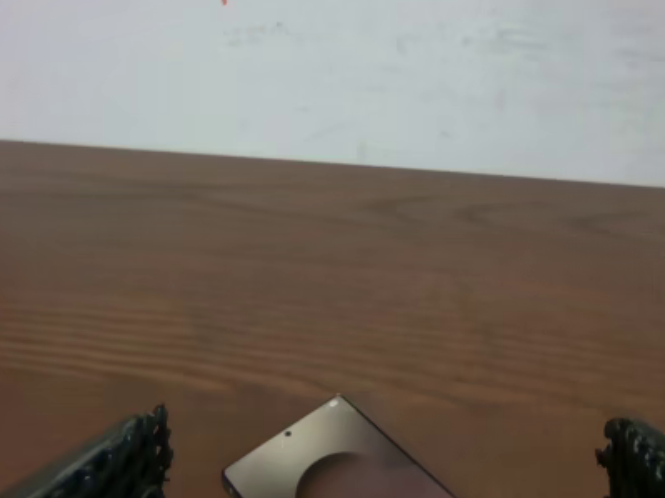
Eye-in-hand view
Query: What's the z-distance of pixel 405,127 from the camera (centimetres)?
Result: 58.6cm
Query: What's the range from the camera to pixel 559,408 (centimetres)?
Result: 30.8cm
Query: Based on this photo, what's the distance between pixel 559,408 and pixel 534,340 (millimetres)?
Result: 62mm
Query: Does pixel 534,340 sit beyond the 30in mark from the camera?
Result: no
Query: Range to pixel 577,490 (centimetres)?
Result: 26.1cm
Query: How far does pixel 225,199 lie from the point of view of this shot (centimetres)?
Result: 54.6cm
